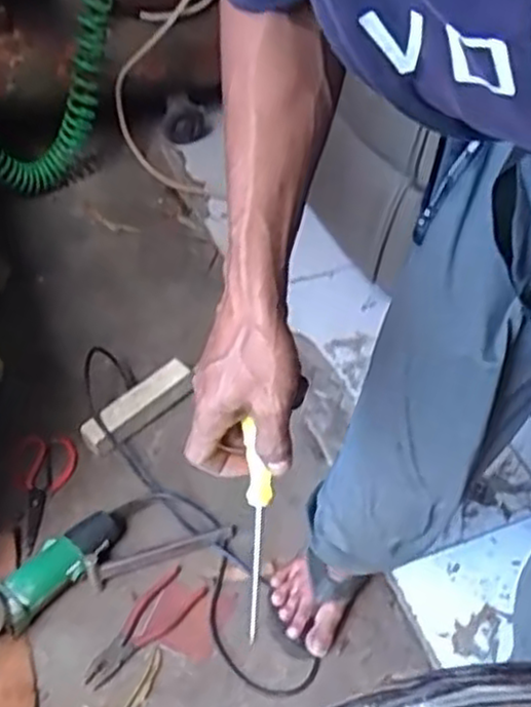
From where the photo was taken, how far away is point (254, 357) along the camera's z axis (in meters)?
0.487

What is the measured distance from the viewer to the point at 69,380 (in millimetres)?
1246

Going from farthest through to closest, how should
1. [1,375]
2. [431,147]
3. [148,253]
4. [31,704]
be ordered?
[148,253], [1,375], [431,147], [31,704]

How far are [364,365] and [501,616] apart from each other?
1.602 ft

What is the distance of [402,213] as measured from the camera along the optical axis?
1.218 metres

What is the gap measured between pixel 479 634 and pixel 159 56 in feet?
4.123

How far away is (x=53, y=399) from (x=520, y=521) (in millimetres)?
752

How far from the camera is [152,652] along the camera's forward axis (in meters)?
0.993

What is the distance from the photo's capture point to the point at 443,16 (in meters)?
0.298

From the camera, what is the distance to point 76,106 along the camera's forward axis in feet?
5.174

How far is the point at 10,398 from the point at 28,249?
0.340 m

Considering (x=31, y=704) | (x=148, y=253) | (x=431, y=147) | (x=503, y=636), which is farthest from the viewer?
(x=148, y=253)

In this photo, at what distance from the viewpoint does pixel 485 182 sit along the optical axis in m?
0.573

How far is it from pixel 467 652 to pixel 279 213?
767 mm

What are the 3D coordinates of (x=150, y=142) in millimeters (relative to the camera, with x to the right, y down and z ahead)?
(-251, -459, 1686)

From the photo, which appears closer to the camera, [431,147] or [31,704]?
[31,704]

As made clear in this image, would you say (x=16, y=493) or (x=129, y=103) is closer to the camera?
(x=16, y=493)

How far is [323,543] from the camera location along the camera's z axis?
72.1cm

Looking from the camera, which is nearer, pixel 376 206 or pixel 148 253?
pixel 376 206

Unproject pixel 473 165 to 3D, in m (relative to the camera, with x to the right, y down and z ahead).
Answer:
(0.154, -0.138, 0.573)

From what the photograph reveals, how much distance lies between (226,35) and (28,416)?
0.872 metres

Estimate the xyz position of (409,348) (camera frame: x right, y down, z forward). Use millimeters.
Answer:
(117, -4, 620)

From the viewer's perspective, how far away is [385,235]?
1246mm
